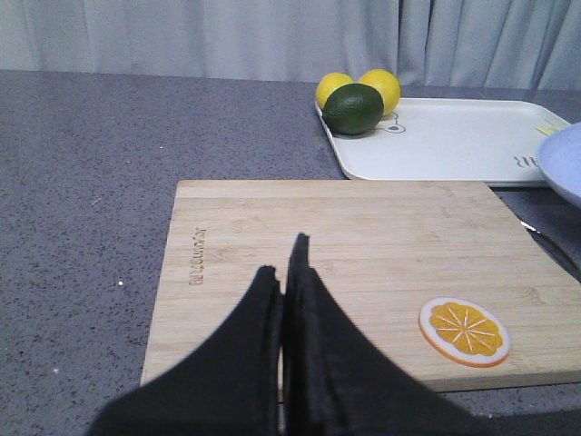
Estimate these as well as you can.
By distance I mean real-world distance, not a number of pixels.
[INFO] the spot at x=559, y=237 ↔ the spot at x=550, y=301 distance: 13 cm
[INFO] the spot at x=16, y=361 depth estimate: 28 cm
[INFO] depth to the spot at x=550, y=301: 34 cm
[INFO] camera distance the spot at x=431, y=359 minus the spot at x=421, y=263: -8 cm
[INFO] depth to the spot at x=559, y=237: 44 cm
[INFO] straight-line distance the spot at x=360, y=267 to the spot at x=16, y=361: 24 cm
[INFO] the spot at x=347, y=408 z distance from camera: 6 cm
